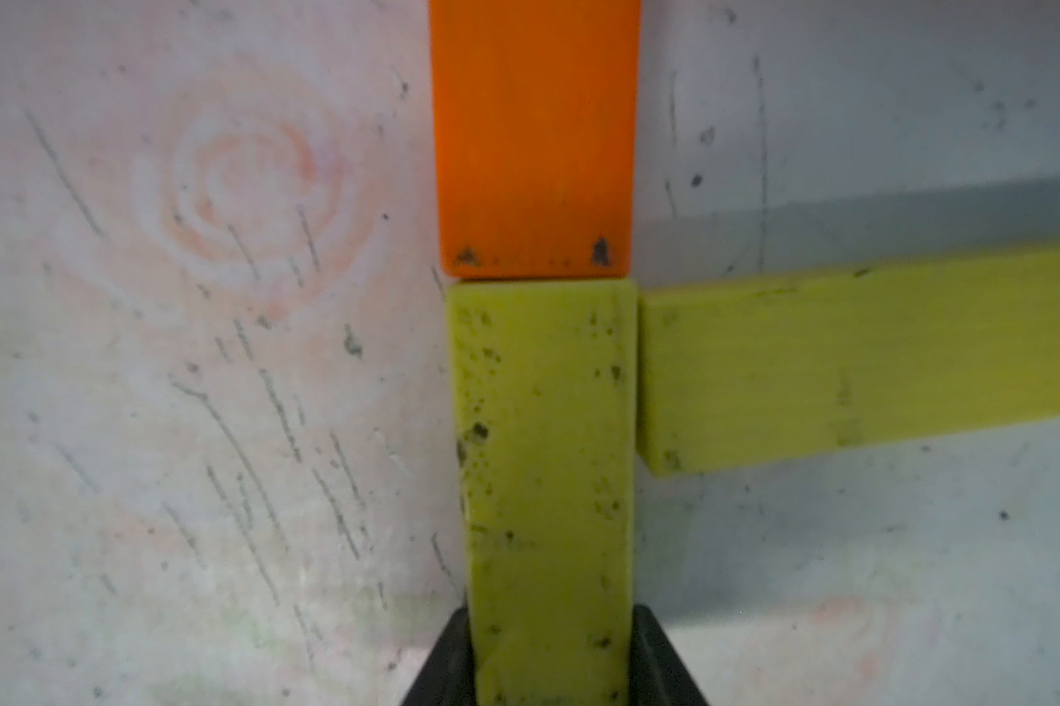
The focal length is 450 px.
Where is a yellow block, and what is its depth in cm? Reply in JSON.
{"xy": [563, 652], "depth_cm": 7.9}
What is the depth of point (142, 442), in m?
0.084
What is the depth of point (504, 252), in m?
0.066
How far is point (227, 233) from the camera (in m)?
0.077
